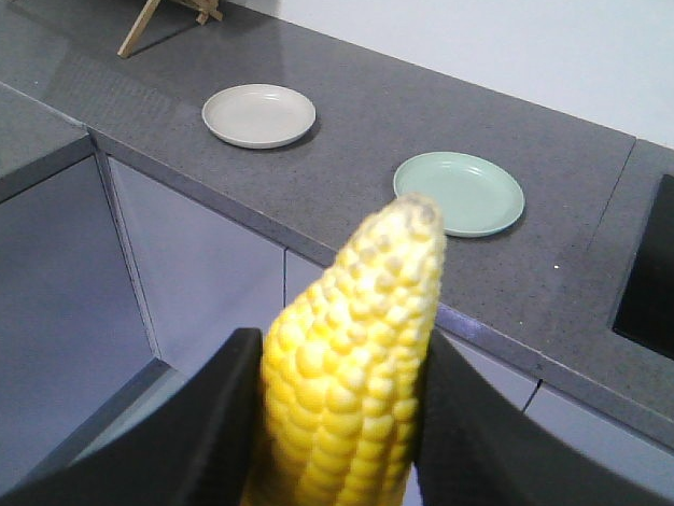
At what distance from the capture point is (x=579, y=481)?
6.8cm

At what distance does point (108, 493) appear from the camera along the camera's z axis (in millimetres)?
64

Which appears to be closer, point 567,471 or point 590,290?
point 567,471

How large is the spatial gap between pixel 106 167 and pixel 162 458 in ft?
3.357

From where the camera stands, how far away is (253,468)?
0.112 metres

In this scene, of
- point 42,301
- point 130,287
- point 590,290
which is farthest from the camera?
point 130,287

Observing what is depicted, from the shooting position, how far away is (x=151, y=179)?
925mm

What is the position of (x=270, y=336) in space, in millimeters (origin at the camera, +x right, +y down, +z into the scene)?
(-14, 17, 113)

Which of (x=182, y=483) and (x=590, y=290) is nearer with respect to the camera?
(x=182, y=483)

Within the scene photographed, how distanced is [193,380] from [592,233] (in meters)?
0.824

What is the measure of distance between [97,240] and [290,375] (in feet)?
3.554

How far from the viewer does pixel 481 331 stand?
26.79 inches

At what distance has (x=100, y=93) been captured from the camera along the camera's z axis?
1.001 metres

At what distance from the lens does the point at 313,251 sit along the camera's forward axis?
0.778 meters

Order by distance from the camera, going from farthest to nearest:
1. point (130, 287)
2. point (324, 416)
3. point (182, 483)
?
point (130, 287)
point (324, 416)
point (182, 483)

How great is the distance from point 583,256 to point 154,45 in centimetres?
95.5

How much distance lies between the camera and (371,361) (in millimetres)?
100

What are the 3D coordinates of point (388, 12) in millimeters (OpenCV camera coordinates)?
(111, -523, 1148)

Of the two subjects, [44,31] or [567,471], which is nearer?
[567,471]

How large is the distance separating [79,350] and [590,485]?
4.204 feet

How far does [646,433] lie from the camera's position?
24.84 inches

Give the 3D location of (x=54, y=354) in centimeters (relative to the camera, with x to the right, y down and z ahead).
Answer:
(-58.2, 20.9, 112.3)

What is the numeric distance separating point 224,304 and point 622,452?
0.702 meters
